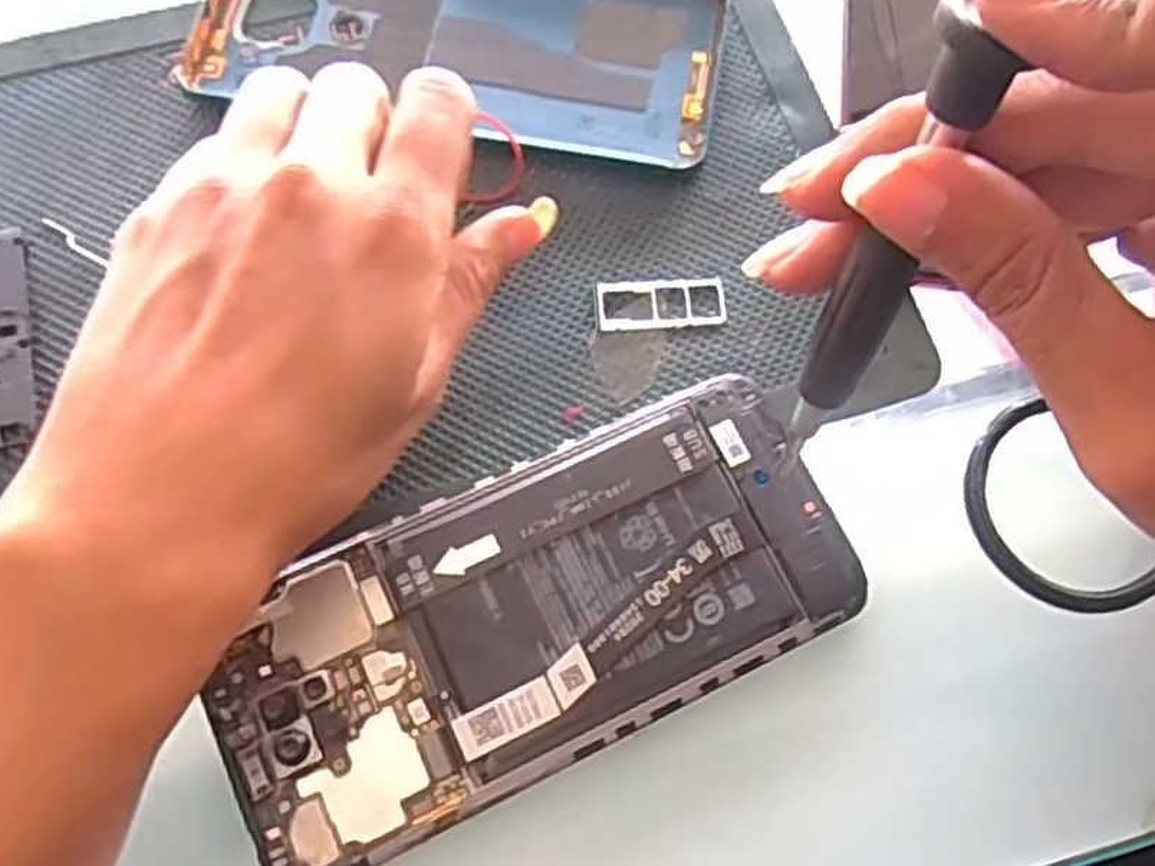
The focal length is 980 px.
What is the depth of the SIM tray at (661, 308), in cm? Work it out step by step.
Endpoints: (595, 308), (726, 302)
Actual size: about 3.8 cm
Size in pixels = sqrt((726 - 595)^2 + (308 - 302)^2) = 131 px
Distance from the camera = focal length * actual size / size in pixels = 980 * 3.8 / 131 = 28.4 cm
